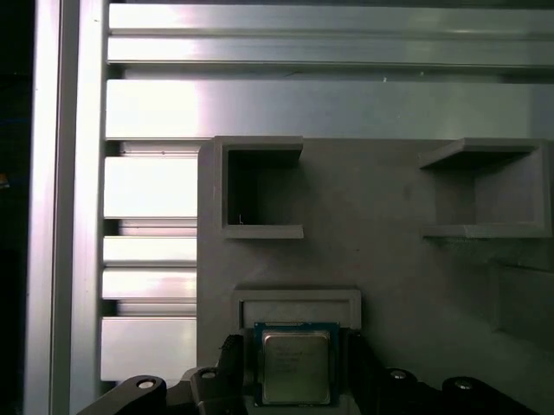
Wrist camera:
Query: does the spot at pixel (138,265) exceed 300 millimeters in distance from the camera
Options: Yes | No
Result: No
Query: Which is nearest the camera out of the spot at pixel (346,401) and the spot at pixel (474,135)?
Options: the spot at pixel (474,135) | the spot at pixel (346,401)
Result: the spot at pixel (346,401)
Query: How far into the scene is the spot at pixel (155,207), counting from the camera?
Options: 348 millimeters | 85 millimeters | 172 millimeters | 705 millimeters
Result: 172 millimeters
Query: Measure the straight-line distance from the spot at pixel (138,265) to the spot at pixel (346,401).
Options: 181 millimeters | 283 millimeters | 441 millimeters | 116 millimeters
Result: 116 millimeters
Query: Tell me how far into the scene the spot at pixel (499,104) sits, measured from the camera.
Options: 103 millimeters | 176 millimeters
Result: 176 millimeters
Query: Distance of the spot at pixel (476,360) from camera < 70 millimeters?
Options: No | Yes
Result: No
Query: What is the depth value of the spot at pixel (61,328)?
Options: 334 millimeters | 44 millimeters | 170 millimeters | 87 millimeters
Result: 170 millimeters
